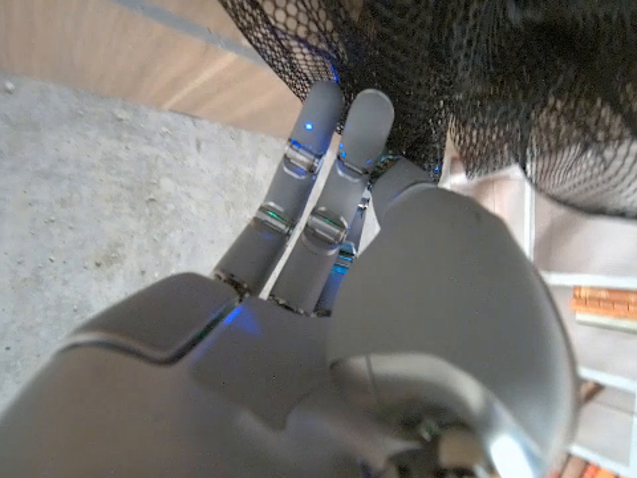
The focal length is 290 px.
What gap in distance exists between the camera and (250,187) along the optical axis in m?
0.523

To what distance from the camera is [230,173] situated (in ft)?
1.645

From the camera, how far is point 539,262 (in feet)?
1.730

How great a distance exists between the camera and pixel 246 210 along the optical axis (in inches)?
20.64

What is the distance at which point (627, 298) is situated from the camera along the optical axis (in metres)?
0.430

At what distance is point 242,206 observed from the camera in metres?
0.520

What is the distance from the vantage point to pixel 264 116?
1.422 feet

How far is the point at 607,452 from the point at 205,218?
2.534 feet

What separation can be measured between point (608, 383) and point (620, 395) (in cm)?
2.0

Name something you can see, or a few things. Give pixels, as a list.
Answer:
- netting (552, 93)

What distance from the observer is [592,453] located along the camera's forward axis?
471 millimetres

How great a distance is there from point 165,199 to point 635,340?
2.478 feet

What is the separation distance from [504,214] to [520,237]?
5.2 cm

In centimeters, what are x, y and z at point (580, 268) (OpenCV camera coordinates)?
(46.2, 4.9, 47.7)

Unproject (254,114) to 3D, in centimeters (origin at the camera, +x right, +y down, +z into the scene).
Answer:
(-8.8, -16.0, 43.1)
